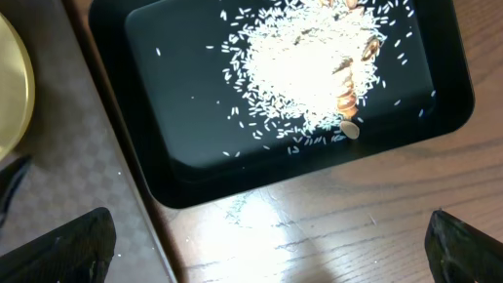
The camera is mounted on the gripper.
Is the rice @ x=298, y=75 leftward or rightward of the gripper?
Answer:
Right.
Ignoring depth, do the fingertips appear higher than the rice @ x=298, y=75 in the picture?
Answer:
No.
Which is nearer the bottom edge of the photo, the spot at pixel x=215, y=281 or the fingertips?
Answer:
The spot at pixel x=215, y=281.
